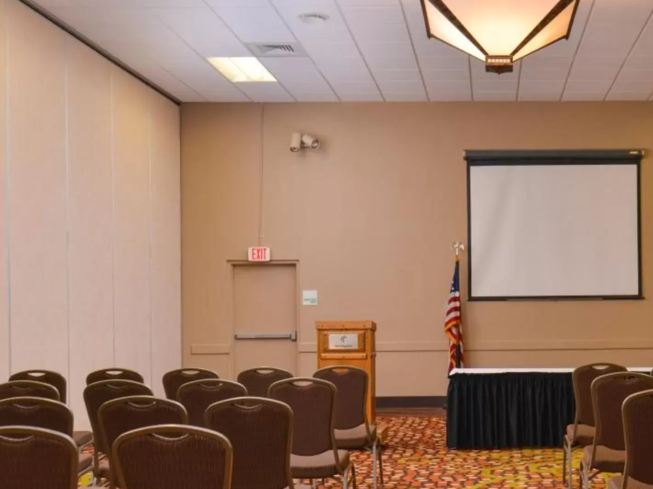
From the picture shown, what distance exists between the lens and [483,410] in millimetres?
8543

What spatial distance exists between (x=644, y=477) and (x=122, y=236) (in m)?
7.83

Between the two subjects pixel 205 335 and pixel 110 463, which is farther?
pixel 205 335

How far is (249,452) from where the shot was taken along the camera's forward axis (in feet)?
14.1

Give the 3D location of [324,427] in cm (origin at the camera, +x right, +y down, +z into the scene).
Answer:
(0, 113, 552)

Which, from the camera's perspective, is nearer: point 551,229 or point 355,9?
point 355,9

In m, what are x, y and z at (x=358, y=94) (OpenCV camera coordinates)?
(0.44, -2.01, 12.03)

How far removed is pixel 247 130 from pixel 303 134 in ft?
2.62

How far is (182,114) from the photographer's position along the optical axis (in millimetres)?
13015

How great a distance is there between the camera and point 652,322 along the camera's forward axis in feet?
38.8

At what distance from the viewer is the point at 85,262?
993 cm

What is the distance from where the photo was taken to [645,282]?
39.1 feet

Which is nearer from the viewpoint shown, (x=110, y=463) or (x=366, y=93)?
(x=110, y=463)

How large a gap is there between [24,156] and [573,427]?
555cm

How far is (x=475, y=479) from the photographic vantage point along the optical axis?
7.20 meters

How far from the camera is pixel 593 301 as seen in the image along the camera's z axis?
39.2 ft

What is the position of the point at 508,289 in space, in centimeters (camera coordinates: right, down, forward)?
(252, 63, 1215)

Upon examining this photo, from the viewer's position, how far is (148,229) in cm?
1171

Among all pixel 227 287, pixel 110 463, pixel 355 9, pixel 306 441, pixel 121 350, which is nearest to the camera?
pixel 110 463

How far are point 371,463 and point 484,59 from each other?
3352 mm

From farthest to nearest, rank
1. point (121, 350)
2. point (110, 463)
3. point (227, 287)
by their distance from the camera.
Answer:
1. point (227, 287)
2. point (121, 350)
3. point (110, 463)

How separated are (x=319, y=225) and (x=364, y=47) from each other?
3.47m

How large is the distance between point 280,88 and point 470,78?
2.50 metres
